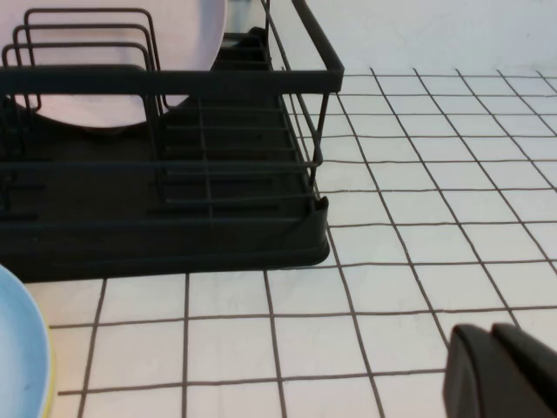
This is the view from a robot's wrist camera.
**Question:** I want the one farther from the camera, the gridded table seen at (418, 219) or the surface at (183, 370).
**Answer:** the gridded table seen at (418, 219)

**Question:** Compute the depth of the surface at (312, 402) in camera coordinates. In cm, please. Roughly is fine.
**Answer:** approx. 23 cm

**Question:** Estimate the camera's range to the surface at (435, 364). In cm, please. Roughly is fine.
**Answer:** approx. 25 cm

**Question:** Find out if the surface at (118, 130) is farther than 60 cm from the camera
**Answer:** nope

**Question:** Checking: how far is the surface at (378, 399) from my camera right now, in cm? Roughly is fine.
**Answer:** approx. 23 cm

